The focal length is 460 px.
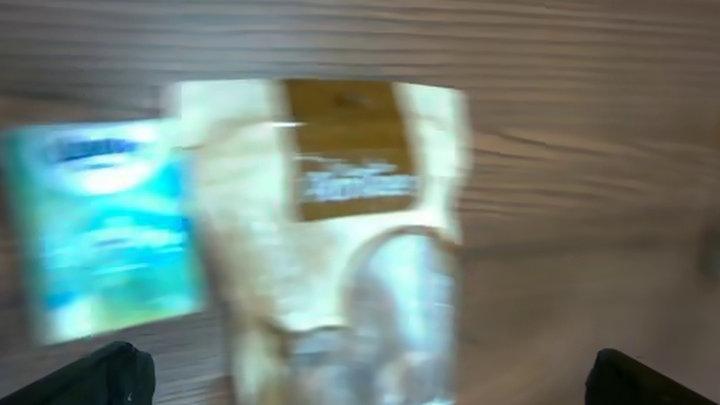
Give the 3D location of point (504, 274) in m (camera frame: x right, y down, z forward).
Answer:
(0.093, 0.046, 0.294)

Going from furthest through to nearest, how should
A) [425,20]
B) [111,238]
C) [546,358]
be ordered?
[546,358] → [425,20] → [111,238]

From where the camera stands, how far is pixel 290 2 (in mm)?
208

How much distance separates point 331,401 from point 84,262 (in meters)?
0.118

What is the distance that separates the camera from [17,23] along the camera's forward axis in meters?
0.162

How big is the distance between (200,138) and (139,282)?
59mm

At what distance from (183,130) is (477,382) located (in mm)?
233

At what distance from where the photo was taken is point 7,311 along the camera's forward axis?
0.171 meters

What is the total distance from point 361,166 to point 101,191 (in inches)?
4.06

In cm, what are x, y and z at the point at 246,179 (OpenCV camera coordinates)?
(-4.5, -0.9, 18.3)

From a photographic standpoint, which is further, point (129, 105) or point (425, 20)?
point (425, 20)

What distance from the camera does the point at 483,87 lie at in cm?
26.7

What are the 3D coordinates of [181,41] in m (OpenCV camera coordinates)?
(-0.073, -0.065, 0.188)

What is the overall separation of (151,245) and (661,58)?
377 millimetres

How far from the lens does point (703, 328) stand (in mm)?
433

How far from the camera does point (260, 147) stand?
18.7 cm

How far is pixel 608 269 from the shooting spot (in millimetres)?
348

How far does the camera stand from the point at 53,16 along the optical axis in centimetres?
16.7

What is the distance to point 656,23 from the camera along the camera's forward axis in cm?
34.0

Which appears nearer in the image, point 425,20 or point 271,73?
point 271,73

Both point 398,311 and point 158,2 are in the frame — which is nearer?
point 158,2

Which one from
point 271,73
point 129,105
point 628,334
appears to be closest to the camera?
point 129,105

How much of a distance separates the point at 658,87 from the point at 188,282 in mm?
364
